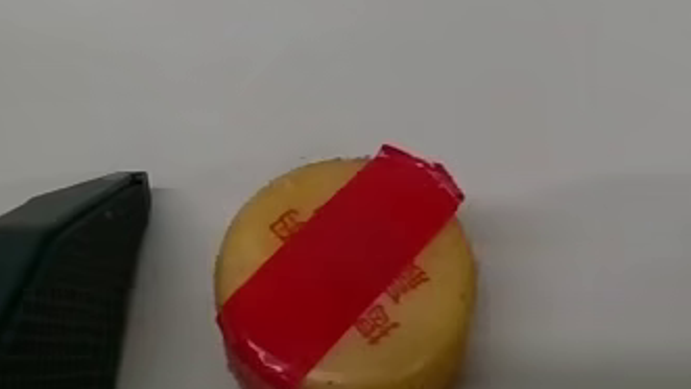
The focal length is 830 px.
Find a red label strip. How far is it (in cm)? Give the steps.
Location: (322, 279)
Opposite edges: (242, 383), (418, 160)
Size in the image = √((418 - 242)² + (383 - 160)²) = 284 px
Actual size ≈ 3.0 cm
Depth = focal length · actual size / size in the image = 830 · 3.0 / 284 = 8.8 cm
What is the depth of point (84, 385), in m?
0.081
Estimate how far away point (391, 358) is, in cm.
8.4
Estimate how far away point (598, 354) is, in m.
0.094
